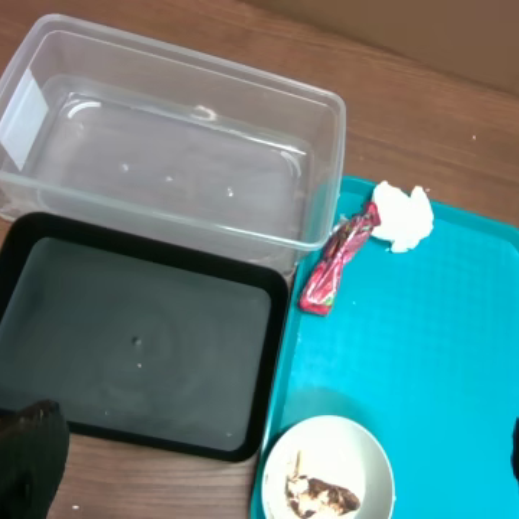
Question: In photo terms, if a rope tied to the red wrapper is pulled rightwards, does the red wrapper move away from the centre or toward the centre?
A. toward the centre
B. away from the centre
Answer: B

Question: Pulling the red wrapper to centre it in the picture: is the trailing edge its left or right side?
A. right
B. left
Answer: A

